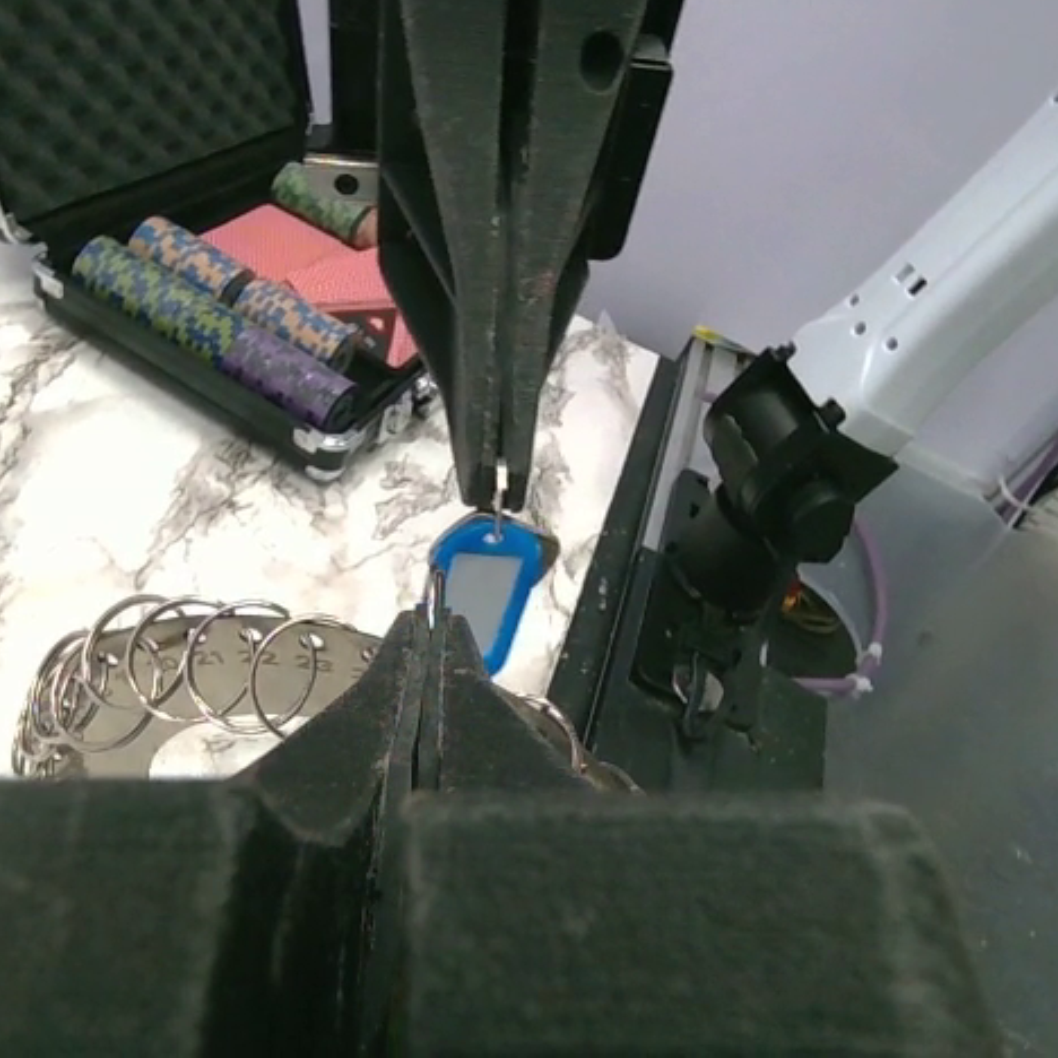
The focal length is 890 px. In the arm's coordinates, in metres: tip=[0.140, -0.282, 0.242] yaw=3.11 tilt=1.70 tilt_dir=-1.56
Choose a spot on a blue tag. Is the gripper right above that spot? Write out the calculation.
Blue tag: pixel (493, 559)
Going straight down, the gripper lands at: (239, 1051)
Offset right in the image ~ 0.012 m
Offset up in the image ~ 0.026 m
Image right, in the arm's axes = (cos(yaw), sin(yaw)) = (cos(3.11), sin(3.11)) = (-1.000, 0.032)
Image up, in the arm's axes = (-sin(yaw), cos(yaw)) = (-0.032, -1.000)
Move = offset right * image right + offset up * image up = 0.012 * (-1.000, 0.032) + 0.026 * (-0.032, -1.000) = (-0.013, -0.026) m
Goal = tip + move = (0.140, -0.282) + (-0.013, -0.026) = (0.127, -0.308) m
Distance to move = sqrt((-0.013)**2 + (-0.026)**2) = 0.029 m
Lined up (within 0.02 m)? 0.029 >= 0.02, so no
